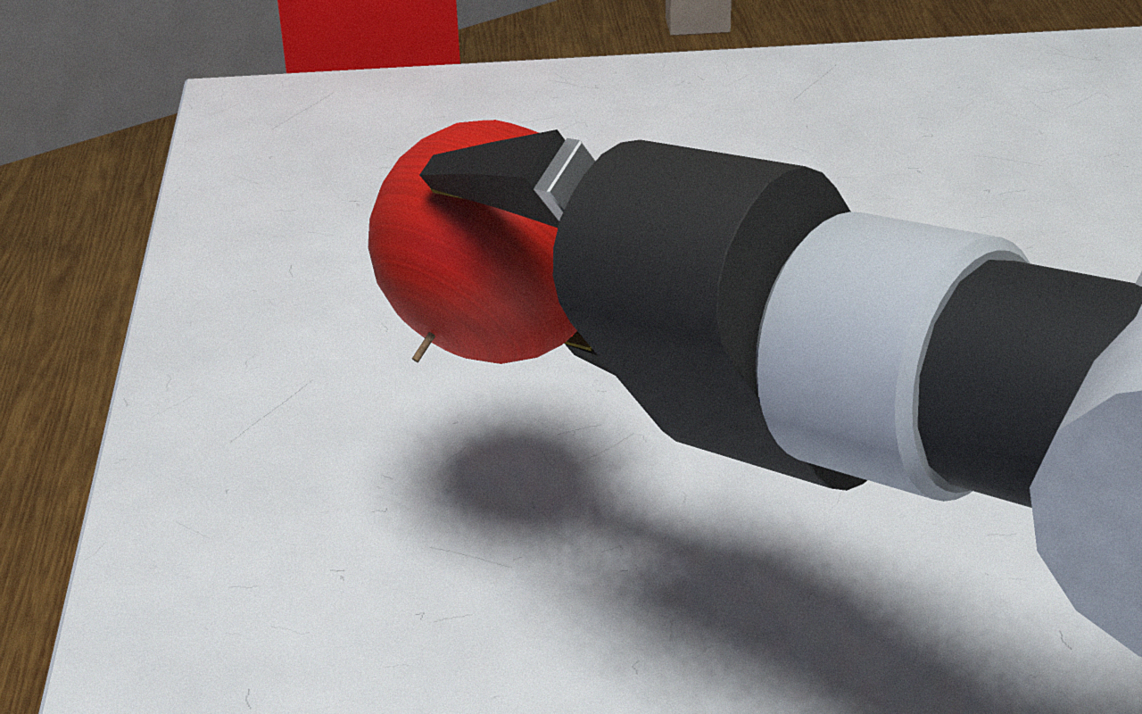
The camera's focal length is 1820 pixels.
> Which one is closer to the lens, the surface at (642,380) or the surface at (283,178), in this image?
surface at (642,380)
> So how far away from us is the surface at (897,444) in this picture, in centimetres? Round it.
45
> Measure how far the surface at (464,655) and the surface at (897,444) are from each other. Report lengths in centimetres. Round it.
22
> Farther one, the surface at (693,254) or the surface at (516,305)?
surface at (516,305)
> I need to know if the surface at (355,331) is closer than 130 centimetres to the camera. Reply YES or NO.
YES
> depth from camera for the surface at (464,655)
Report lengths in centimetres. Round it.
61
